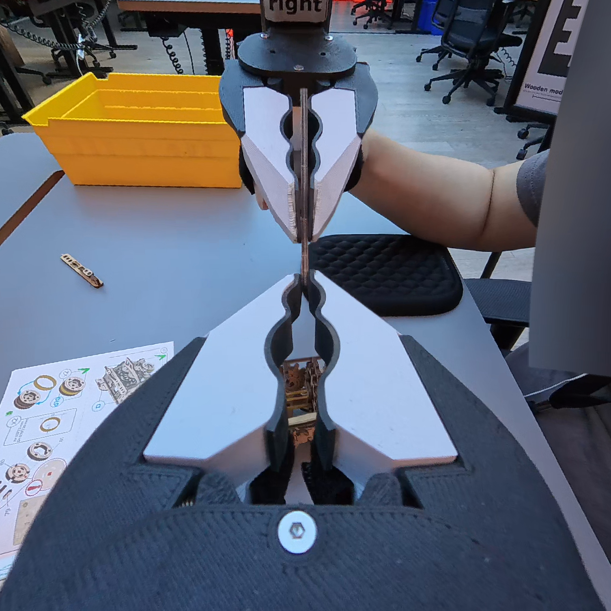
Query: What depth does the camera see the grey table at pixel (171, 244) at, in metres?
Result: Depth: 0.430 metres.
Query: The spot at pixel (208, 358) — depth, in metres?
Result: About 0.089 metres.
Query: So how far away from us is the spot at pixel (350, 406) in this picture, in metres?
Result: 0.075 metres, roughly.
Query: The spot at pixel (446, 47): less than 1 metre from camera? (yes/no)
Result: no
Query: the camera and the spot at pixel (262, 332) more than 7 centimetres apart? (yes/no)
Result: yes
